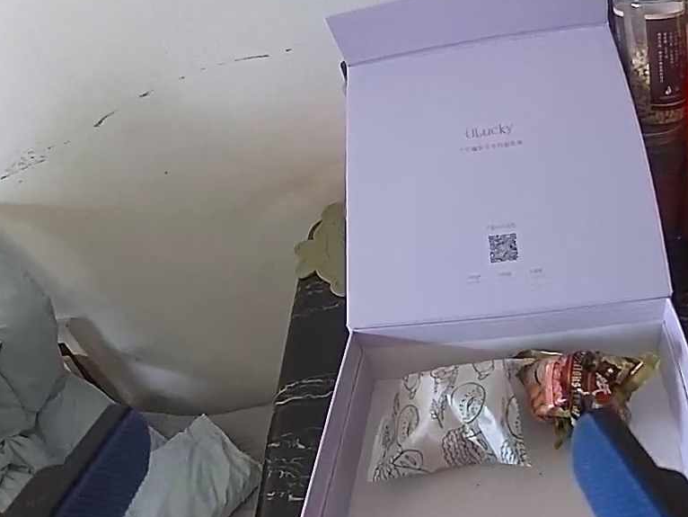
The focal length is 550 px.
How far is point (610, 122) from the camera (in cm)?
36.4
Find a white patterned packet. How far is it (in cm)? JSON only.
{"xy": [453, 420], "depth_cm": 31.4}
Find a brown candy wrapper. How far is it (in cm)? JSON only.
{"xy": [578, 384], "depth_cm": 29.8}
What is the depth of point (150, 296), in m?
0.75
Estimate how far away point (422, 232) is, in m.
0.39
